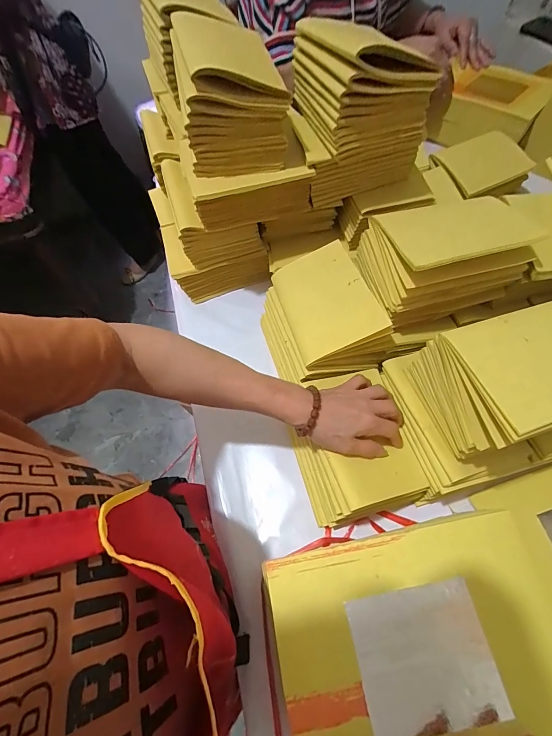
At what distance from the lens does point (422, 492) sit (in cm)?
40.3

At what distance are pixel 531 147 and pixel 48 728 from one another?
1027 mm

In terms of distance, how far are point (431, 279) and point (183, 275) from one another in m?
0.380

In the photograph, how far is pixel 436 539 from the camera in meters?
0.301

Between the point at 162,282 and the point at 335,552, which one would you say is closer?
the point at 335,552

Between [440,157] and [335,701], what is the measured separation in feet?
2.555

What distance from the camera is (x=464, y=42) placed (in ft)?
2.477

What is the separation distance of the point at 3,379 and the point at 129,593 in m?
0.152

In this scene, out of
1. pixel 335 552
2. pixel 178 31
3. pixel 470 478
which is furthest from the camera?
pixel 178 31

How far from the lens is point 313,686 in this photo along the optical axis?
0.849 ft

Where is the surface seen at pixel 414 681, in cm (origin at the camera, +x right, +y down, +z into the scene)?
(10.5, 23.8, 25.8)

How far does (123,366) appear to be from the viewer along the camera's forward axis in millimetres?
310

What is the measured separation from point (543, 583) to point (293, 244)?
57.3 cm

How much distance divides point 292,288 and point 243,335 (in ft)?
0.531

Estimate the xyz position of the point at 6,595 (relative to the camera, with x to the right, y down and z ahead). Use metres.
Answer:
(-0.117, 0.099, 0.148)

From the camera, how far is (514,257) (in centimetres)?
37.8

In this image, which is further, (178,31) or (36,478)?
(178,31)

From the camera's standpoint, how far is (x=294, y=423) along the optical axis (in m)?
0.356

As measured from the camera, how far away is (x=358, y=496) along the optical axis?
0.359 meters

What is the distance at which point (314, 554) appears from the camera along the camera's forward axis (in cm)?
30.8

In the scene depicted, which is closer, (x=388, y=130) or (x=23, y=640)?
(x=23, y=640)

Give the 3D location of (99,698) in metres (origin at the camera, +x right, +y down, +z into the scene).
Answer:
(-0.083, 0.155, 0.160)

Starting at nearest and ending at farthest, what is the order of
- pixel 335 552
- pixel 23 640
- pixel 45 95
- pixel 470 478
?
pixel 23 640 → pixel 335 552 → pixel 470 478 → pixel 45 95
